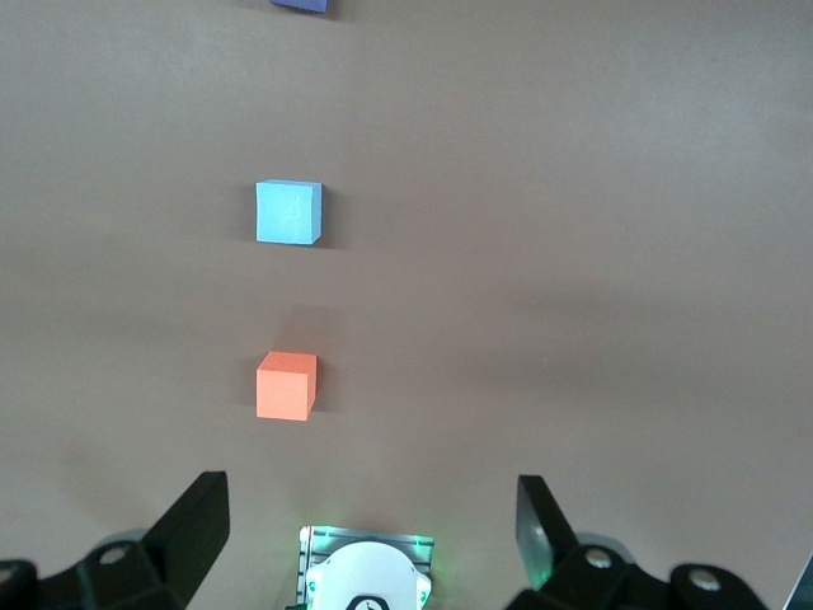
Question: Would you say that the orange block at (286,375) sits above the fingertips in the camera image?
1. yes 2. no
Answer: 1

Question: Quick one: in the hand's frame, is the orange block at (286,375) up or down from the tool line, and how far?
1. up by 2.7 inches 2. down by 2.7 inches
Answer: 2

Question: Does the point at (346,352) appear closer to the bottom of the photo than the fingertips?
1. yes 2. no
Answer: 2

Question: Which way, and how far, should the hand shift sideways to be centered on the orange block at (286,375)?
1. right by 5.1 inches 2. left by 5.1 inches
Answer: 2

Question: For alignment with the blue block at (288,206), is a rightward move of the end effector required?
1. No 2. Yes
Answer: 1

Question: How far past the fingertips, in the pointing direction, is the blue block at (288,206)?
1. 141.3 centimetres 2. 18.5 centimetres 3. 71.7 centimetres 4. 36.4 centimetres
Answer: 4

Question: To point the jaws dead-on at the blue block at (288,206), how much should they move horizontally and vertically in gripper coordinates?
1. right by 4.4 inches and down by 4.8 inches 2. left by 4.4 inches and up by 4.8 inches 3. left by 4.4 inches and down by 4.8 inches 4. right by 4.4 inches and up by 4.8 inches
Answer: 2

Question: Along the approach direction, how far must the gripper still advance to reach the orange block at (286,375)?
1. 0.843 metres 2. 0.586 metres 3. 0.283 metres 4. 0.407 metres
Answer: 4

